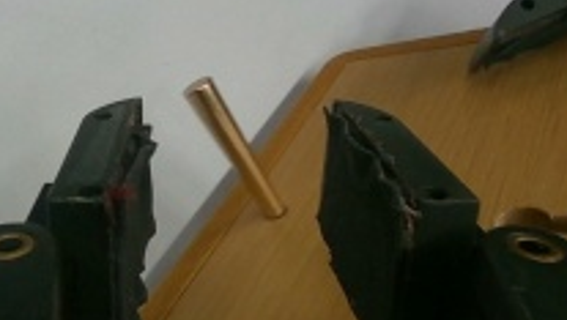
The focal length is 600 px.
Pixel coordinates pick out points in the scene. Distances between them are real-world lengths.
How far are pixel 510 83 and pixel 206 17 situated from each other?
10.9 cm

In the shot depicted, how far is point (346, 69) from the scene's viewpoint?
8.52 inches

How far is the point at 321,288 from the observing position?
0.451 feet

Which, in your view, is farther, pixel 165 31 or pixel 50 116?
pixel 165 31

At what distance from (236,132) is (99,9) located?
93 mm

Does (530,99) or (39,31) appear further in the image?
(39,31)

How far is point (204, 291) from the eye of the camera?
0.491 feet

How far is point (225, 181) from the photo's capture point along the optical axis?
189 millimetres

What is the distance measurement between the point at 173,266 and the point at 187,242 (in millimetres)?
12

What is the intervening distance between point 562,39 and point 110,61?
13.4 centimetres

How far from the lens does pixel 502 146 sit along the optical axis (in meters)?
0.153

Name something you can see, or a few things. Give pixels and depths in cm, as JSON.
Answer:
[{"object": "block", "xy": [477, 160], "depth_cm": 15.3}, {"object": "small brass pin", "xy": [231, 146], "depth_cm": 14.7}]

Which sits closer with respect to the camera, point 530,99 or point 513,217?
point 513,217

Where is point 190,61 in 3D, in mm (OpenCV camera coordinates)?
(-34, -35, 209)

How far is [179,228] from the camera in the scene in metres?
0.173

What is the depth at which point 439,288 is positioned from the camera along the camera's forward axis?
0.073 meters

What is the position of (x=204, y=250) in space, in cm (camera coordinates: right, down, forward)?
(-2.2, 2.5, 16.2)

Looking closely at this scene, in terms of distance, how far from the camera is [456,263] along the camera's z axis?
0.072 metres
